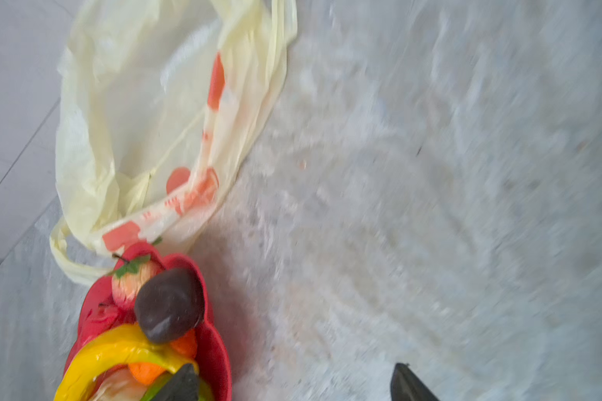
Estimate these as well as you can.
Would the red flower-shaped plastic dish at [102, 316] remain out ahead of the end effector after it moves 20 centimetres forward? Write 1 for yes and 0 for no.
0
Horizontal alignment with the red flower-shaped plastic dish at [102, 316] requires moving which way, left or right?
left
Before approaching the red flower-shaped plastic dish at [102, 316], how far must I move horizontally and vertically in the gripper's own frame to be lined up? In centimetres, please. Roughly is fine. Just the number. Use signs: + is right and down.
(-20, 11)
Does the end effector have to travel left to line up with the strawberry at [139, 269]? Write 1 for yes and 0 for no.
1
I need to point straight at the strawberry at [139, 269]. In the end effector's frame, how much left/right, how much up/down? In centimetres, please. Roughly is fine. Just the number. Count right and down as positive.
(-16, 6)
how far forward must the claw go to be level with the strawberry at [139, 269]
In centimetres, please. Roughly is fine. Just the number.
15
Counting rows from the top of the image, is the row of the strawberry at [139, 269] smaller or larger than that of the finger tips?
smaller
